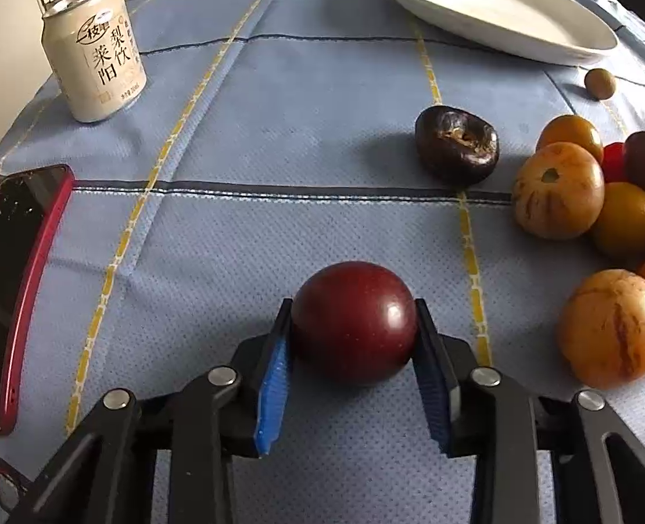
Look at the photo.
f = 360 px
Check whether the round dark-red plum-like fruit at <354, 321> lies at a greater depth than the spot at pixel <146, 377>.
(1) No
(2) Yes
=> (1)
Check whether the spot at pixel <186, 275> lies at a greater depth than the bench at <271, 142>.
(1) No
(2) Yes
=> (1)
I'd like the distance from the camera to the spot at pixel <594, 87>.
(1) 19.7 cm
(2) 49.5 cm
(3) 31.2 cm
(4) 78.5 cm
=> (1)
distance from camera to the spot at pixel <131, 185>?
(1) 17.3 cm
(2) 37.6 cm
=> (1)
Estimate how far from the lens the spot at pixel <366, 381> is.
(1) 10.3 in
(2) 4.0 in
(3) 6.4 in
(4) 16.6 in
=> (2)
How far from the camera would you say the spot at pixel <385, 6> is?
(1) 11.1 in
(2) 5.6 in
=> (1)
